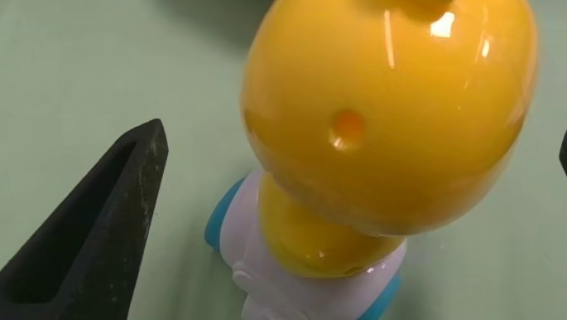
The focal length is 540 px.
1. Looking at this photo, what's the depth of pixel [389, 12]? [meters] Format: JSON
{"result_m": 0.072}
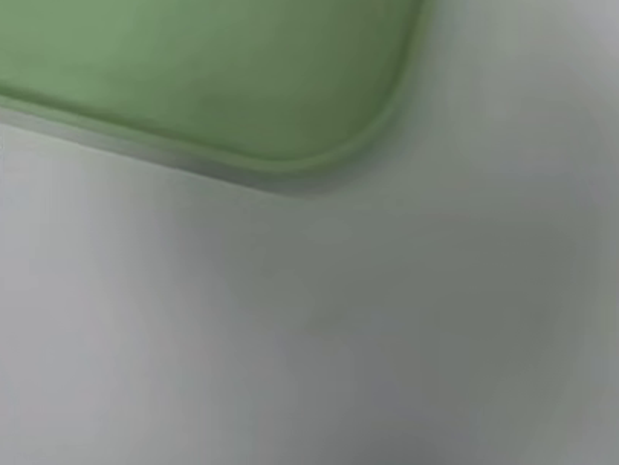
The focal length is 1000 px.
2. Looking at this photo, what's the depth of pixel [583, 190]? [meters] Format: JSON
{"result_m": 0.243}
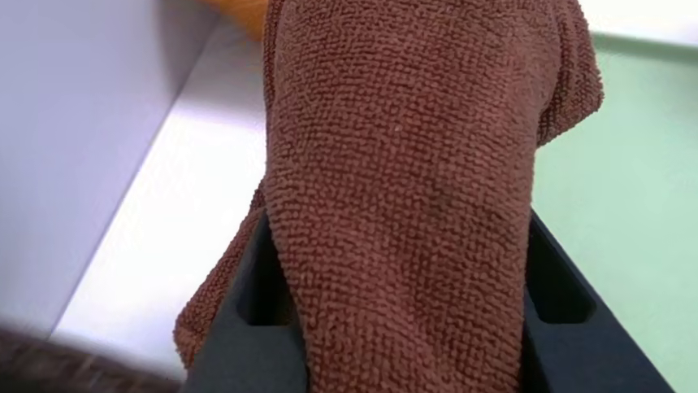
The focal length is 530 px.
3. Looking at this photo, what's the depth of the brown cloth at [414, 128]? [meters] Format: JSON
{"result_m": 0.078}
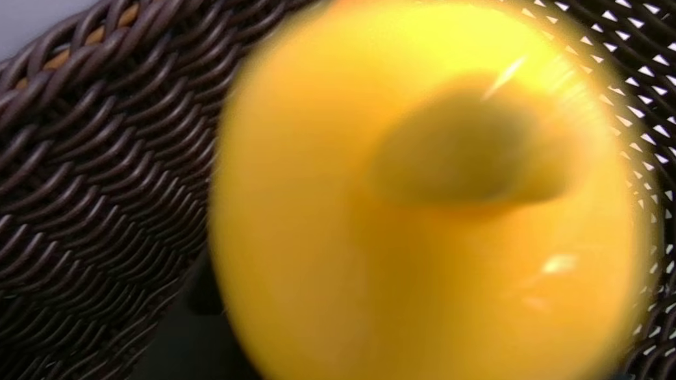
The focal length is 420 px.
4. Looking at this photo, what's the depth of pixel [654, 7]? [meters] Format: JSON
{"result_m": 0.142}
